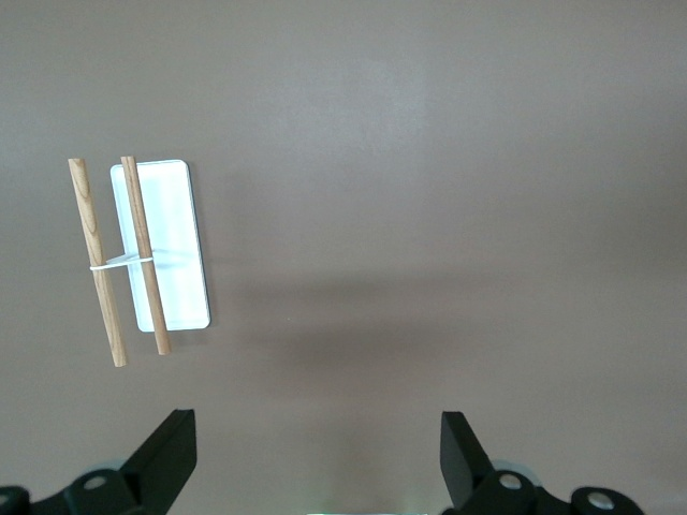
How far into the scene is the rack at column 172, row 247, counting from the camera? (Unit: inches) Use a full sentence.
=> The distance between the lens and the rack at column 172, row 247 is 22.9 inches.
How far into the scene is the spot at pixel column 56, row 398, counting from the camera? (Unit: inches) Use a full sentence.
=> The distance between the lens and the spot at pixel column 56, row 398 is 25.2 inches.
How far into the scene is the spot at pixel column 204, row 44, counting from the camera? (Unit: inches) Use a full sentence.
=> The distance between the lens and the spot at pixel column 204, row 44 is 21.1 inches.
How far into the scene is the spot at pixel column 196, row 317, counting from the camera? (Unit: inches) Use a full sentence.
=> The distance between the lens and the spot at pixel column 196, row 317 is 23.7 inches.
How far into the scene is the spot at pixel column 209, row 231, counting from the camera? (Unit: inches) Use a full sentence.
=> The distance between the lens and the spot at pixel column 209, row 231 is 22.9 inches.
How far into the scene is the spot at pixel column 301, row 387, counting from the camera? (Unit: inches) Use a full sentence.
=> The distance between the lens and the spot at pixel column 301, row 387 is 24.6 inches.
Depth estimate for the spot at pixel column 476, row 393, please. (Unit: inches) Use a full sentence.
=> The spot at pixel column 476, row 393 appears at a camera distance of 24.4 inches.
